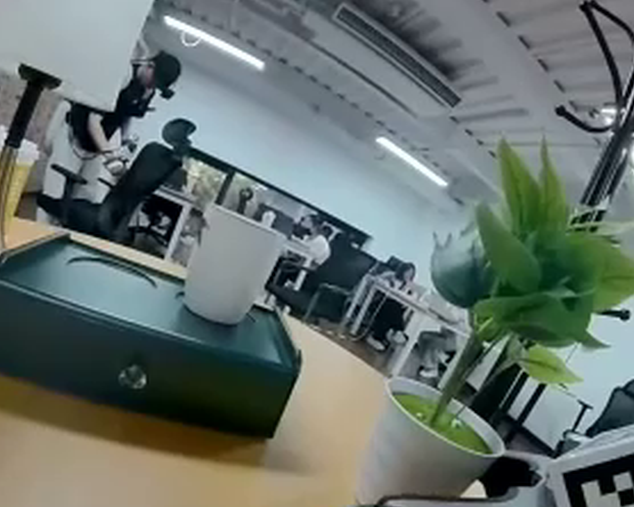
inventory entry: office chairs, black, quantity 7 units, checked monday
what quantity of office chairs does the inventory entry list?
the entry lists 7 units.
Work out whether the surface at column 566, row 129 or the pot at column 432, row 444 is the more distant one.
The surface at column 566, row 129
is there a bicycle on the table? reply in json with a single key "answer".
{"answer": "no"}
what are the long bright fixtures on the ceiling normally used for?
lighting up the room
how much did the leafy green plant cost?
i can't tell the plant's price from the photo.
